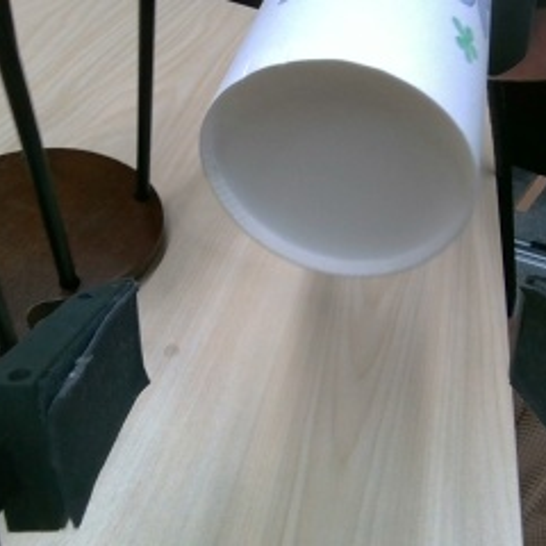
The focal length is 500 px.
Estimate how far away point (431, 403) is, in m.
0.212
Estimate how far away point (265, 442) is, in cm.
18.9
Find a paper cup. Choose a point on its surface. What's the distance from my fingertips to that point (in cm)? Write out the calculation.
Where the fingertips would meet: pixel (322, 306), depth ≈ 11.4 cm
Paper cup: pixel (342, 135), depth ≈ 9.0 cm
Ahead = object depth − fingertip depth = 9.0 − 11.4 = -2.4 cm
Right of the fingertips ≈ 0.2 cm
Down from the fingertips ≈ -3.3 cm
Straight-line distance = √(ahead² + right² + down²) = √((-2.4)² + 0.2² + (-3.3)²) = 4.1 cm
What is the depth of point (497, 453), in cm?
20.1
